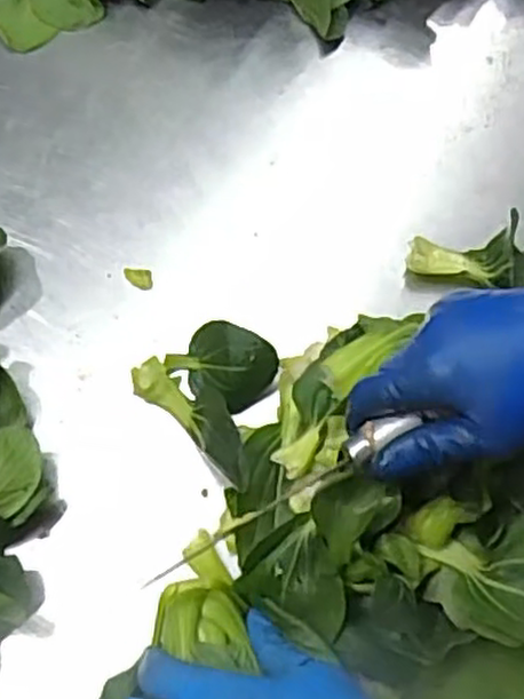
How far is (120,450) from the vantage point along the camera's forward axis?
1.488 feet

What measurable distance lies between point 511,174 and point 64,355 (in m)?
0.311

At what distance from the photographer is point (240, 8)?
57.2 cm

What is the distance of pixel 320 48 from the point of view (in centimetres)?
56.0

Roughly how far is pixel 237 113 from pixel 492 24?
0.657 ft

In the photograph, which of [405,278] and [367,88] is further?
[367,88]

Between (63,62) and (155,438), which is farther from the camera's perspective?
(63,62)

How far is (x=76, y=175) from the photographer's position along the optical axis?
519mm

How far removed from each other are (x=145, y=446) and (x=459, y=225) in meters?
0.240

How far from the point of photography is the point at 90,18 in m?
0.564

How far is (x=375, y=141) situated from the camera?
0.535 metres

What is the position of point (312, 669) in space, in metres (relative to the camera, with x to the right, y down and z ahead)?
(0.021, 0.135, 0.348)

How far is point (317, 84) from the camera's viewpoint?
552 mm

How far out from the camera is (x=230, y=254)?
0.497m

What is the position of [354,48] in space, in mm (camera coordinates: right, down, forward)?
(65, -215, 559)

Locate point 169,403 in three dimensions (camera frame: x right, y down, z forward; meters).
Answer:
(-0.053, 0.030, 0.454)

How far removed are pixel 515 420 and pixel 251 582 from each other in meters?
0.157

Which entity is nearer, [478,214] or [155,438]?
[155,438]

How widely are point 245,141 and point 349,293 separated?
0.130m

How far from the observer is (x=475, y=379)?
0.339 m

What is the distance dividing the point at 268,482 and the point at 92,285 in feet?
0.537
